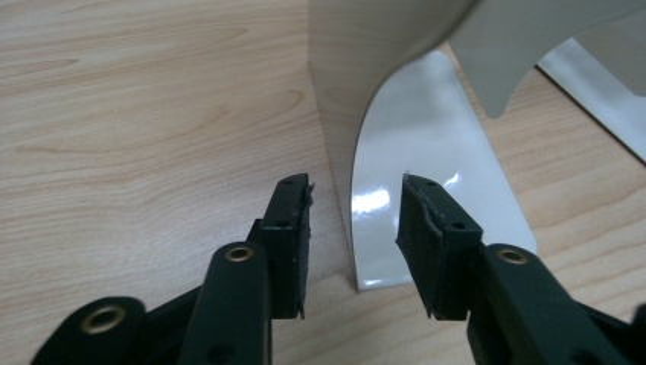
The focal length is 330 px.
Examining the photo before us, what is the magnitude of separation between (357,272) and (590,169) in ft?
0.448

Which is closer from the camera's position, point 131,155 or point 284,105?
point 131,155

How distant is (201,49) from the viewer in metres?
0.197

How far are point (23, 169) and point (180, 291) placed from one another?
0.098 metres

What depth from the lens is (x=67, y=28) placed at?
0.652 ft

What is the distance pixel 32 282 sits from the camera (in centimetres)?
12.7

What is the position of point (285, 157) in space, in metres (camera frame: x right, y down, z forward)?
(-0.018, -0.012, 0.163)

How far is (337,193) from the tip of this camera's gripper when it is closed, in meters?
0.039

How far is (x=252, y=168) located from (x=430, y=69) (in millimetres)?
124

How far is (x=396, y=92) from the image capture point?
7.40 inches

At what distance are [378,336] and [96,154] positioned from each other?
152 mm

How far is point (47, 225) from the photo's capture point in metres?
0.138

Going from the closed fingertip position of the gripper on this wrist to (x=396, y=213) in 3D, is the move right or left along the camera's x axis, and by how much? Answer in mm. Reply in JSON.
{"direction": "right", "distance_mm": 23}

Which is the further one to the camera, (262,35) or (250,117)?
(262,35)

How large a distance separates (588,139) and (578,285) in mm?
88

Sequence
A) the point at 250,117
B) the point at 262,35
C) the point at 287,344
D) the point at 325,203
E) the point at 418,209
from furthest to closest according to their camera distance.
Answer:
the point at 262,35
the point at 250,117
the point at 325,203
the point at 287,344
the point at 418,209

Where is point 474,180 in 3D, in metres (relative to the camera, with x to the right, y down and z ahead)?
(0.075, -0.001, 0.162)

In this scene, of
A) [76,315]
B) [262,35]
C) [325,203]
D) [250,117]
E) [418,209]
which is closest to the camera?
[76,315]

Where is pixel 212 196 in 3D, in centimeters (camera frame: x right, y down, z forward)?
(-5.0, 0.7, 15.0)

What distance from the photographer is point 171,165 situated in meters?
0.156

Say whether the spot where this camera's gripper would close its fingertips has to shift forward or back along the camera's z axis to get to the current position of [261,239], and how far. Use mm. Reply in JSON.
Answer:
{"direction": "back", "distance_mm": 37}

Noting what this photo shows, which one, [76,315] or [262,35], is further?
[262,35]

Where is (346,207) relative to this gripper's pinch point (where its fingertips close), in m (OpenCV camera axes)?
(0.000, 0.004, 0.029)

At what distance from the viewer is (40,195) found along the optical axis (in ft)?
0.475

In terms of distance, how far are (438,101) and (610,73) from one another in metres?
0.118

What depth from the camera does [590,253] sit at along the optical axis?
0.481 ft

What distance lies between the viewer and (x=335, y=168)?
15.4 centimetres
